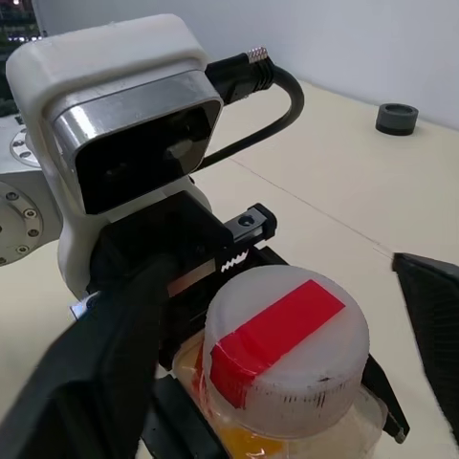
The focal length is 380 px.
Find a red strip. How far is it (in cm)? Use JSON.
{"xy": [243, 354], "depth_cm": 8.7}
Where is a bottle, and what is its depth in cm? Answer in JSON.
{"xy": [271, 372], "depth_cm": 8.3}
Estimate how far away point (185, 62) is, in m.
0.10
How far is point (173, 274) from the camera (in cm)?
11.6
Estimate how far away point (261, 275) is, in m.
0.11
